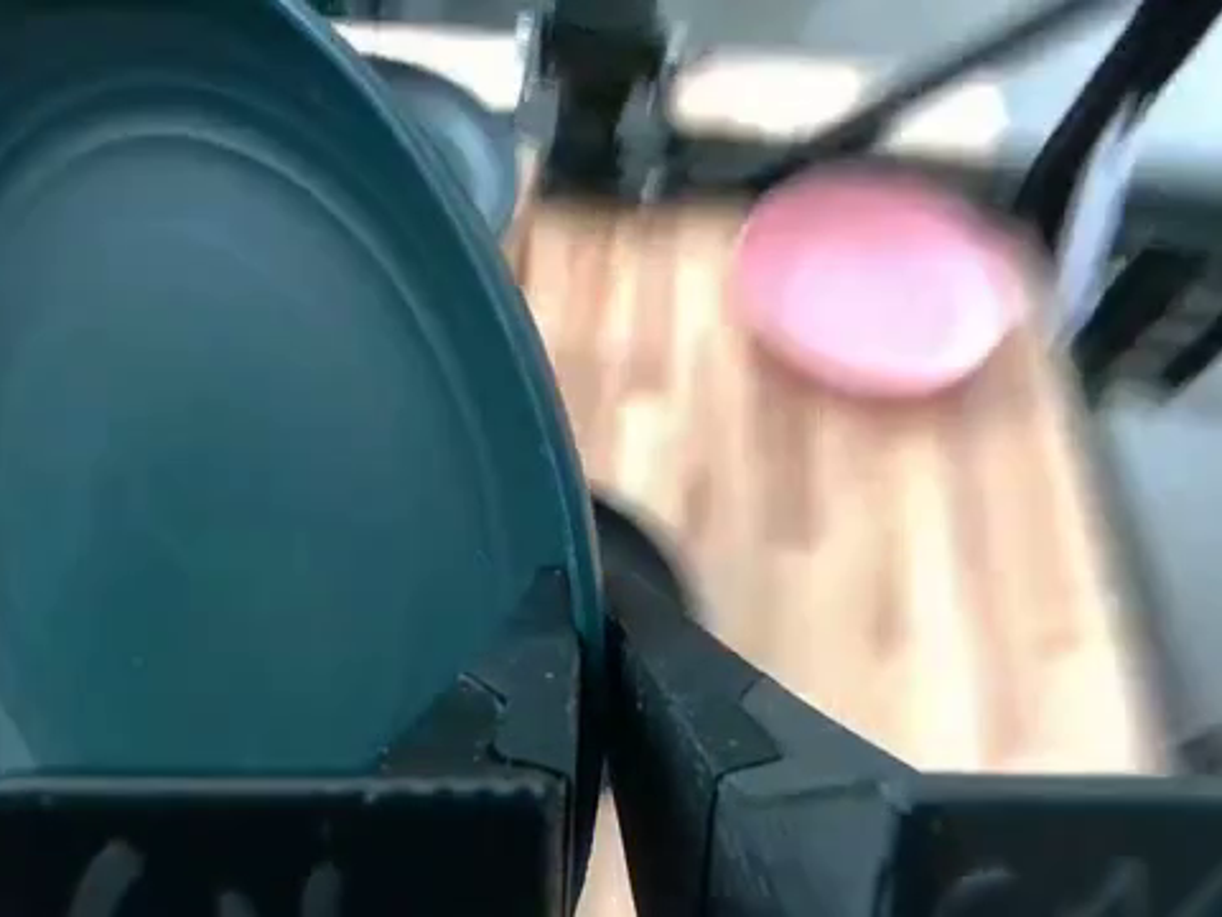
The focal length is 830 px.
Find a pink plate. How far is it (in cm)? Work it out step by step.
Pixel: (879, 284)
Endpoints: (737, 272), (1021, 297)
Apparent size = √((1021 − 737)² + (297 − 272)²) = 285 px
Real size ≈ 21.8 cm
Depth = focal length × real size / apparent size = 830 × 21.8 / 285 = 63.5 cm
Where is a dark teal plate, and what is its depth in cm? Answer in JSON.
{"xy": [176, 495], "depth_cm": 14.8}
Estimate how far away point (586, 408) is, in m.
0.576
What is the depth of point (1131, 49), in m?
0.542
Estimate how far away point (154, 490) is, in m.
0.150
